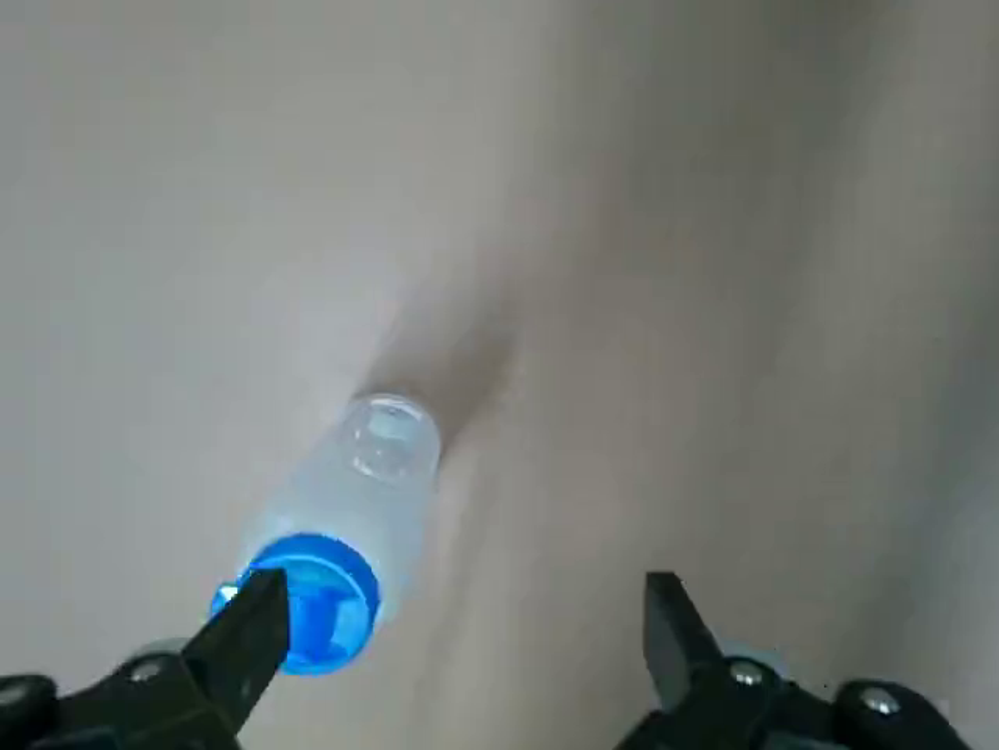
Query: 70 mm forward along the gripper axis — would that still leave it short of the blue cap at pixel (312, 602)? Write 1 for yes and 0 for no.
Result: 1
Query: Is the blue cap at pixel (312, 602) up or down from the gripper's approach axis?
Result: down
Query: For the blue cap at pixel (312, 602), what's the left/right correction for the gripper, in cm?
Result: 7.2 to the left
